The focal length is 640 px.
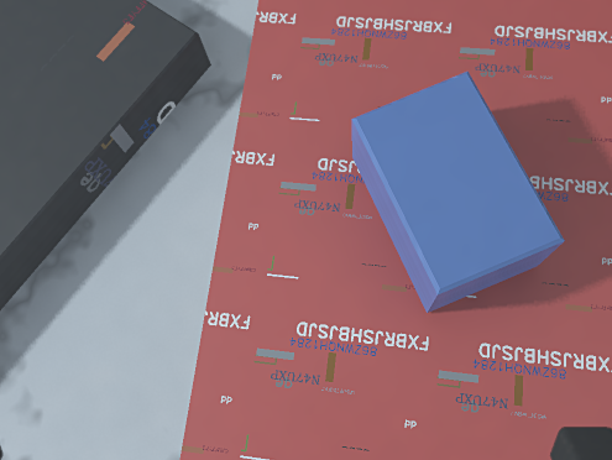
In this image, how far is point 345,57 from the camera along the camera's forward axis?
246 millimetres

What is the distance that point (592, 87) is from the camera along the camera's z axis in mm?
234

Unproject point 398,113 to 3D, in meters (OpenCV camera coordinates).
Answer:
(0.029, -0.036, 0.201)

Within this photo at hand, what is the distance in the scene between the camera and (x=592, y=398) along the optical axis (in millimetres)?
203

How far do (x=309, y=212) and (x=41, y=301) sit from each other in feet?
0.349

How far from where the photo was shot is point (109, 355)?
23.2cm

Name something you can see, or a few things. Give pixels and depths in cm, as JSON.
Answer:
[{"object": "book", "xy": [329, 267], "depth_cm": 22.2}, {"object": "block", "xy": [451, 192], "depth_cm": 19.2}, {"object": "box", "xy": [15, 120], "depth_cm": 23.7}]

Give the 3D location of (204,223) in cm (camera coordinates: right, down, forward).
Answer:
(-3.9, -0.3, 24.4)

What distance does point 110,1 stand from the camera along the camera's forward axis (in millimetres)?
249

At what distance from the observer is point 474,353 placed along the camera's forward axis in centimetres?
21.0

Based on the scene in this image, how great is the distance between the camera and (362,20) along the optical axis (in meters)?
0.250

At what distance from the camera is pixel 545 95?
0.234 m

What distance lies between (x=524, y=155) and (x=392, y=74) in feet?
0.186
